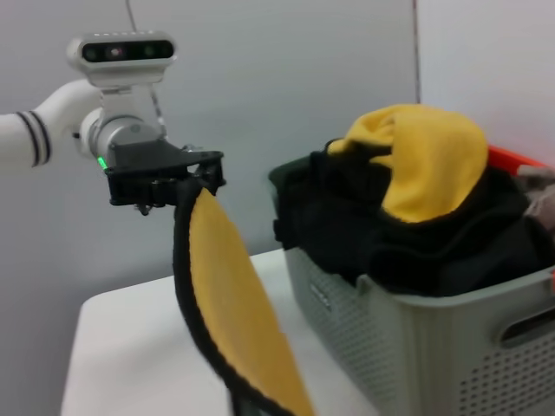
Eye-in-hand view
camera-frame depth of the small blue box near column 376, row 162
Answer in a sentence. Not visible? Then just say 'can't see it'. can't see it
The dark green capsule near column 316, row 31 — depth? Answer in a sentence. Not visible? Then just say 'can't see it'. can't see it
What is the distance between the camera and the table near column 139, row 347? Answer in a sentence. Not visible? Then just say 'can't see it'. The depth is 66.4 centimeters.
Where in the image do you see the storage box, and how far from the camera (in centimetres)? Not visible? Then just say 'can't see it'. column 434, row 347, 41.0 centimeters
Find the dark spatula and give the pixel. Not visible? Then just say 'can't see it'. can't see it
